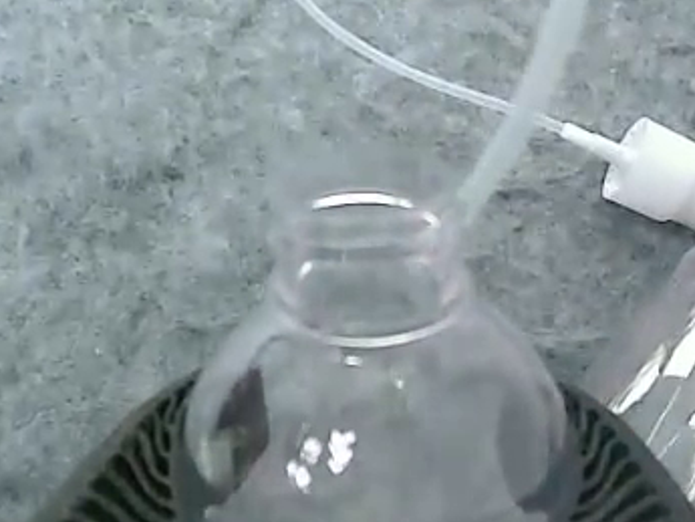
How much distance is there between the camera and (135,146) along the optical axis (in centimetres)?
22.2

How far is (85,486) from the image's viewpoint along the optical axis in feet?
0.328

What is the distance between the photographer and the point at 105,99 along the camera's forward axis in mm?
227

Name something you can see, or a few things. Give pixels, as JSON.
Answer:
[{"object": "clear bottle", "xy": [371, 458]}]

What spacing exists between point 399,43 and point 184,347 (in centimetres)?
10.1

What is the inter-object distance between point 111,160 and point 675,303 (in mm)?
140

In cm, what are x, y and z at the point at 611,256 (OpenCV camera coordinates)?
(6.6, -0.1, 22.3)

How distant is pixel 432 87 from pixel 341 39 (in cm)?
2.8

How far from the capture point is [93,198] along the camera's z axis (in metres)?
0.215

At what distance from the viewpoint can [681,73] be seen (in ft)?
0.830

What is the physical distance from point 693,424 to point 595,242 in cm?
5.0

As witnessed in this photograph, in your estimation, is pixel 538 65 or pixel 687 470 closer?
pixel 687 470

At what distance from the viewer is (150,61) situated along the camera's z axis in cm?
23.3

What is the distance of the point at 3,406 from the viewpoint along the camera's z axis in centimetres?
19.3

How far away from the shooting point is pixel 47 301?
0.667 feet

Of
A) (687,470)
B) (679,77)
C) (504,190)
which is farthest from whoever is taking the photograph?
(679,77)

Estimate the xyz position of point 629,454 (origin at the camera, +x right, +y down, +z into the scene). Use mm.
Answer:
(33, 23, 106)

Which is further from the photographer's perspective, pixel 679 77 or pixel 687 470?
pixel 679 77
